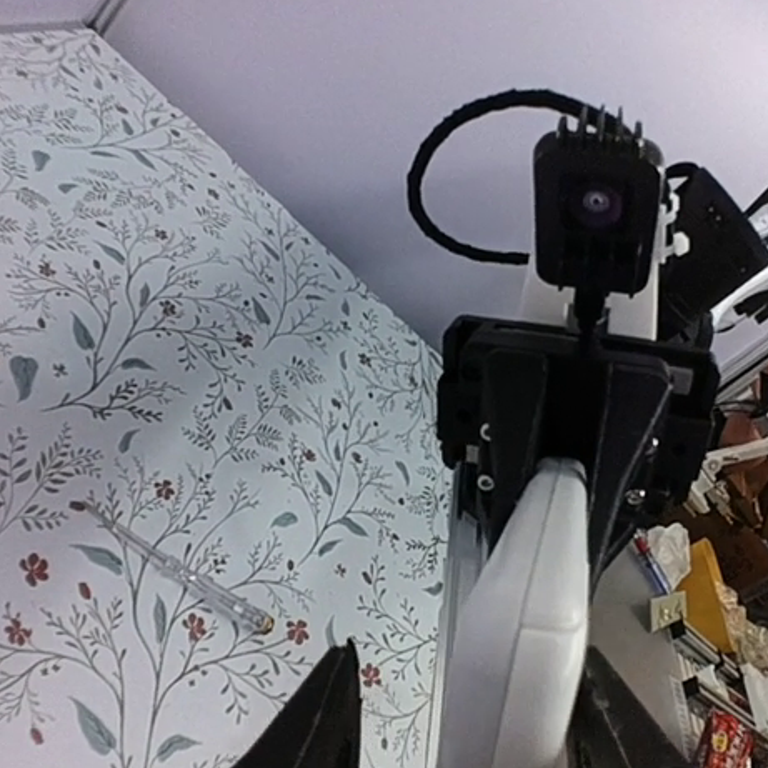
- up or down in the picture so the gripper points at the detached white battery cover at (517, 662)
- Up
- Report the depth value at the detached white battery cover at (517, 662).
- 2.4 inches
